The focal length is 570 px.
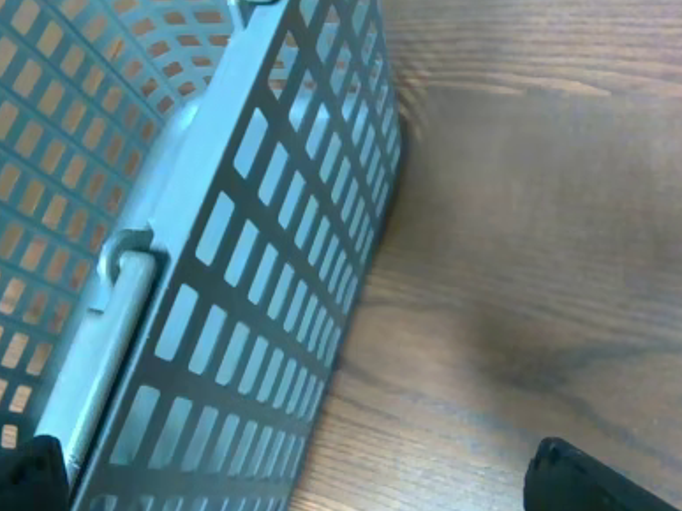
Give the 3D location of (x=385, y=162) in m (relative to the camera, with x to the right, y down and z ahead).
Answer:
(0.029, -0.064, 0.401)

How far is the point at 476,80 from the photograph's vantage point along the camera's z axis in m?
0.483

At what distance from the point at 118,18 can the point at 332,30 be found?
0.836 feet

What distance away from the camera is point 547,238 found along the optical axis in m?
0.414

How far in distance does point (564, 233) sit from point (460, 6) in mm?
236

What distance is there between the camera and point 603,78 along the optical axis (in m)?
0.449

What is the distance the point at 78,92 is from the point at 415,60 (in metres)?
0.282

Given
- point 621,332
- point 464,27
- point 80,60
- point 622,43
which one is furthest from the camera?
point 464,27

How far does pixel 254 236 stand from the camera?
0.717 feet

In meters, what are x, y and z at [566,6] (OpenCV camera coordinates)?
(0.182, -0.203, 0.484)

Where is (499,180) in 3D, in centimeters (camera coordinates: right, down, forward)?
(11.8, -5.6, 44.2)

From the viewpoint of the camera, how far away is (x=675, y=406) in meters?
0.351

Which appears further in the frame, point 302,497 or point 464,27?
point 464,27

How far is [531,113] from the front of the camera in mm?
456

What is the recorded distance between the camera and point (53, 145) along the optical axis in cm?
41.4

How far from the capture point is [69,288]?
44.8 centimetres

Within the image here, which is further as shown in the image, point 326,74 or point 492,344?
point 492,344

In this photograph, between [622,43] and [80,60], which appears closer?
[80,60]

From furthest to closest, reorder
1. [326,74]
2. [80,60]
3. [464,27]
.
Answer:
1. [464,27]
2. [80,60]
3. [326,74]

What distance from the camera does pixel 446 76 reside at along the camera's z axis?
1.619ft

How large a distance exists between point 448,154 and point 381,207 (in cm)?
8.1

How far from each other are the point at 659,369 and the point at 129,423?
32.7cm

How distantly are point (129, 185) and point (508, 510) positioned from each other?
38.4 centimetres
